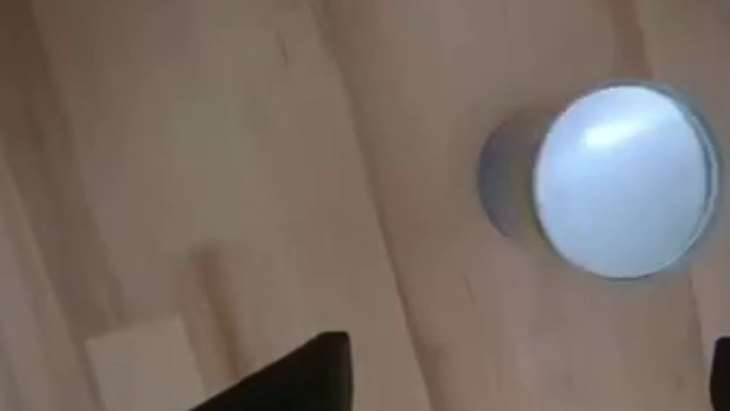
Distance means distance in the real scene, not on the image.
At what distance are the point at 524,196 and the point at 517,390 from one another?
121mm

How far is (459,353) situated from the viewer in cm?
31.7

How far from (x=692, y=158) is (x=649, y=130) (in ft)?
0.060

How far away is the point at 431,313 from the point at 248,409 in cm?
24.3

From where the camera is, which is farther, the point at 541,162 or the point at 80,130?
the point at 80,130

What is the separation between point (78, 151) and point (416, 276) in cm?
15.0

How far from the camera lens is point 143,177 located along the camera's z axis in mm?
313

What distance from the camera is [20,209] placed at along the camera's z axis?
31.3 centimetres

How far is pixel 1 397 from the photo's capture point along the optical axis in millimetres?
316

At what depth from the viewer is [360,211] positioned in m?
0.314

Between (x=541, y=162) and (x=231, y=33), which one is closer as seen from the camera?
(x=541, y=162)

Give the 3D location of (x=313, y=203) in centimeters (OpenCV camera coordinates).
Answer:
(-2.1, -0.1, 31.4)

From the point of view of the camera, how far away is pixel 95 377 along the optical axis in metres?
0.316

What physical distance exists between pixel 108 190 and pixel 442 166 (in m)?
0.140

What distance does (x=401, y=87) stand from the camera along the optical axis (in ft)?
1.024

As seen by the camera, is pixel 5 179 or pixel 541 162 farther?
pixel 5 179

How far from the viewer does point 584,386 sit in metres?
0.319

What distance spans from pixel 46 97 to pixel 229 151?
74 millimetres

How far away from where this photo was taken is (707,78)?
0.313 m

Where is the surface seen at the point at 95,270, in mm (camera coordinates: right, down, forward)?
(-111, 28, 314)

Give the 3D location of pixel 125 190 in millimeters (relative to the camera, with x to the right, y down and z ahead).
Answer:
(-98, -6, 313)
